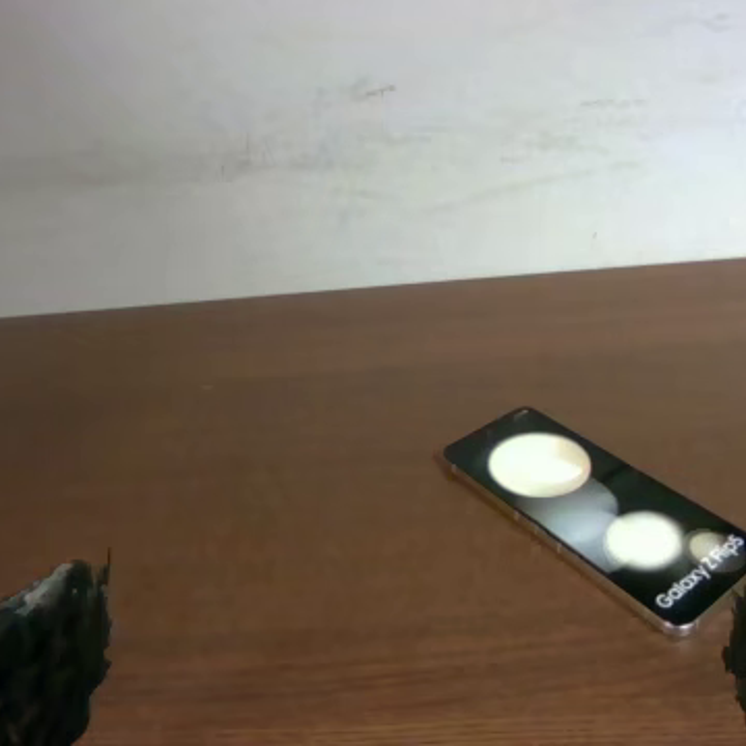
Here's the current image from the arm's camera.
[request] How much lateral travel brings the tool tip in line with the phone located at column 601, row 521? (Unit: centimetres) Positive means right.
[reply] 8.5
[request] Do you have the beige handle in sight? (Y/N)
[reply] N
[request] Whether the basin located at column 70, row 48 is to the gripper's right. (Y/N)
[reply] Not in frame
